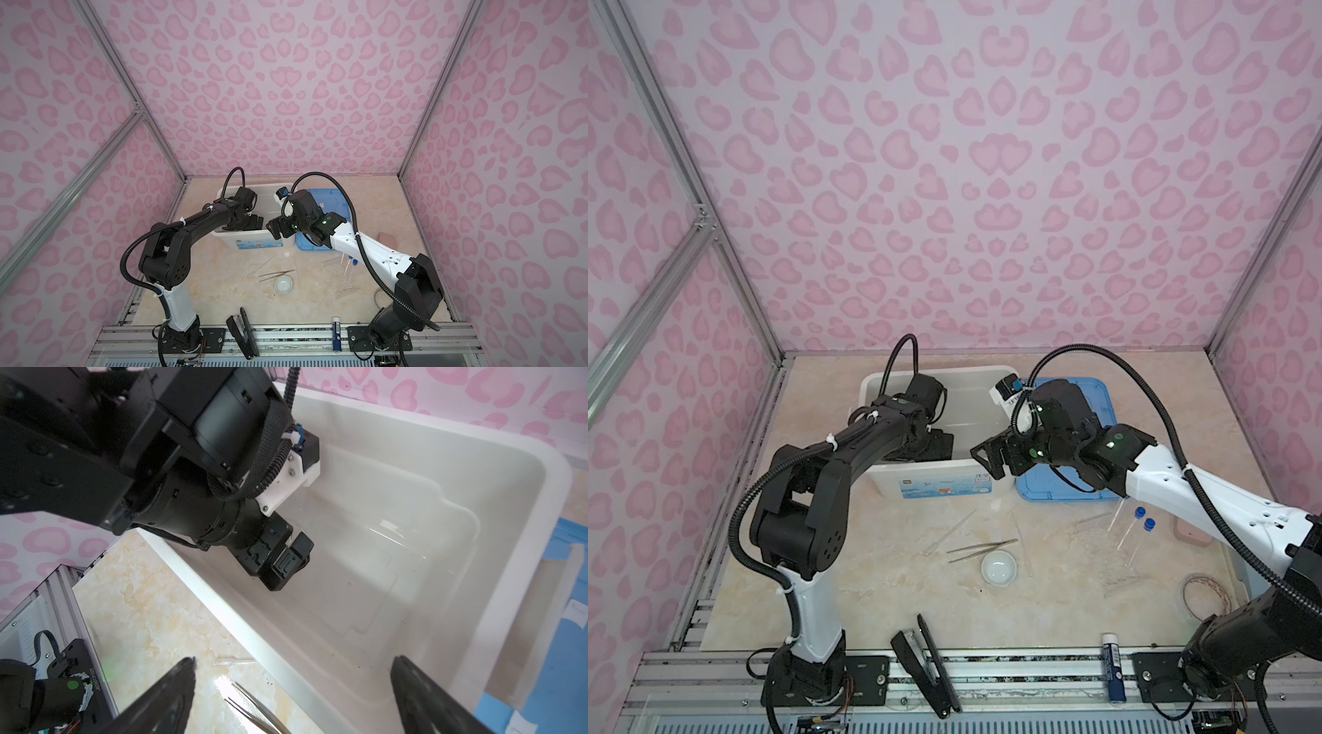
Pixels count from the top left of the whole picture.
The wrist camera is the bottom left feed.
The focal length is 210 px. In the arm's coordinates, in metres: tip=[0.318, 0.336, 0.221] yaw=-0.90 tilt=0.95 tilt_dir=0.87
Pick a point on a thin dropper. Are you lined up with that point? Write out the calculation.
Thin dropper: pixel (234, 661)
Going straight down, the gripper lands at: (330, 662)
Gap right in the picture: about -0.145 m
Gap up in the picture: about 0.002 m
Picture right, in the arm's axes = (cos(yaw), sin(yaw)) = (cos(-0.90), sin(-0.90)) = (0.622, -0.783)
Picture up, in the arm's axes = (-sin(yaw), cos(yaw)) = (0.783, 0.622)
Move = gap right * picture right + gap up * picture up = -0.145 * (0.622, -0.783) + 0.002 * (0.783, 0.622) = (-0.089, 0.115) m
Target = tip + move = (0.318, 0.336) + (-0.089, 0.115) = (0.229, 0.451) m
Distance to move = sqrt((-0.089)^2 + 0.115^2) = 0.145 m
Lined up (within 0.02 m)? 0.145 >= 0.02, so no
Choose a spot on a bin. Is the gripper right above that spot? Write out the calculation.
Bin: pixel (521, 544)
Going straight down, the gripper lands at: (330, 662)
Gap right in the picture: about 0.136 m
Gap up in the picture: about 0.062 m
Picture right, in the arm's axes = (cos(yaw), sin(yaw)) = (cos(-0.90), sin(-0.90)) = (0.622, -0.783)
Picture up, in the arm's axes = (-sin(yaw), cos(yaw)) = (0.783, 0.622)
Move = gap right * picture right + gap up * picture up = 0.136 * (0.622, -0.783) + 0.062 * (0.783, 0.622) = (0.133, -0.068) m
Target = tip + move = (0.318, 0.336) + (0.133, -0.068) = (0.451, 0.268) m
Distance to move = sqrt(0.133^2 + (-0.068)^2) = 0.149 m
Lined up (within 0.02 m)? 0.149 >= 0.02, so no
